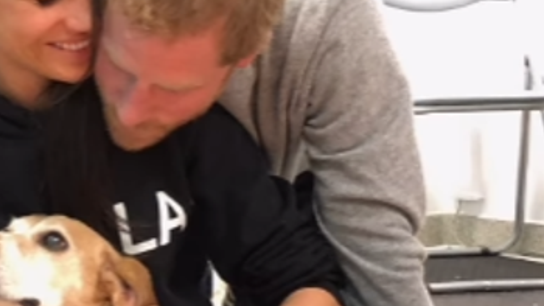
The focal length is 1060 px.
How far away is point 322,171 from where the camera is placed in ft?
4.44

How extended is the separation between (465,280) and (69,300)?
2003mm

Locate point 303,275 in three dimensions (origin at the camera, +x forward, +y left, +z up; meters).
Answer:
(1.32, -0.04, -0.15)

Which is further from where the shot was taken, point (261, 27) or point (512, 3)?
point (512, 3)

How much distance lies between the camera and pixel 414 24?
339cm

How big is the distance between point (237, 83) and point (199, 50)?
256mm

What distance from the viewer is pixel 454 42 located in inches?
135

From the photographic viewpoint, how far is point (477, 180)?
3.52 metres

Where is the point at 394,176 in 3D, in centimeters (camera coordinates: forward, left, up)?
(134, -15, -3)

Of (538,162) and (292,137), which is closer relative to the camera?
(292,137)

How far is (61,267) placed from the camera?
1213mm

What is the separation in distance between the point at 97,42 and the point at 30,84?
13 centimetres

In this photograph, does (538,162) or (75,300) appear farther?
(538,162)

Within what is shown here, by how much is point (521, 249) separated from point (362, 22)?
2129 mm

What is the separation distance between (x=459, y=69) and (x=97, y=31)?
2.47m

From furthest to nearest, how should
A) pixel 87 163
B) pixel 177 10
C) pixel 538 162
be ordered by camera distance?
pixel 538 162
pixel 87 163
pixel 177 10

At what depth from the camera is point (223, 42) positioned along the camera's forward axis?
1056mm

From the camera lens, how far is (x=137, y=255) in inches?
49.9

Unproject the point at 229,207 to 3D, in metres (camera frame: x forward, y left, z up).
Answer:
(1.29, 0.05, -0.07)

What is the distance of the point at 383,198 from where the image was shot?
133 cm

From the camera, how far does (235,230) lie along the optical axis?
51.2 inches

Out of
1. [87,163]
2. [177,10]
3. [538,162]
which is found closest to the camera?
[177,10]

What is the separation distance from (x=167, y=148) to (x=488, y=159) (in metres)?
2.37
